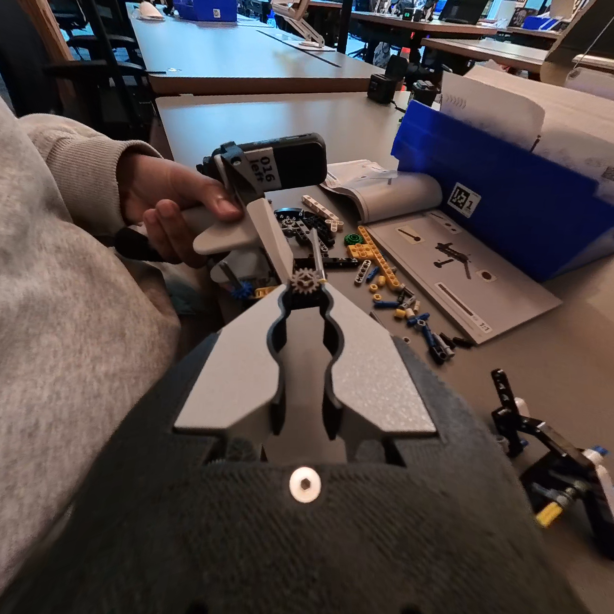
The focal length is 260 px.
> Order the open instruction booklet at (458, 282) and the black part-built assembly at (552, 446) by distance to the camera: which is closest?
The black part-built assembly.
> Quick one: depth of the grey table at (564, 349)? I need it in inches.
About 9.1 in.
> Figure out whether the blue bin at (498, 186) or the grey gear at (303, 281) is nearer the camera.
The grey gear.
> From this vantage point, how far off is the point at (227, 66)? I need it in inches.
About 28.4 in.
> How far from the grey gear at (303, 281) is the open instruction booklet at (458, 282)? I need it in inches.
About 8.2 in.
